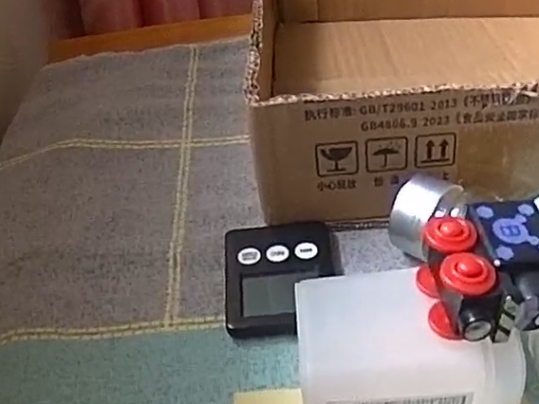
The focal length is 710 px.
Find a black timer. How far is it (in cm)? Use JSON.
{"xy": [270, 261], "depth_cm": 34.8}
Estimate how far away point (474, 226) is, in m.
0.263
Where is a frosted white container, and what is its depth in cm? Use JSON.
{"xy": [376, 372], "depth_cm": 25.4}
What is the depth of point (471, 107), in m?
0.329
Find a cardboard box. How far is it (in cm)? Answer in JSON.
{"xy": [450, 102], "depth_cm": 32.7}
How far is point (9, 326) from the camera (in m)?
0.333
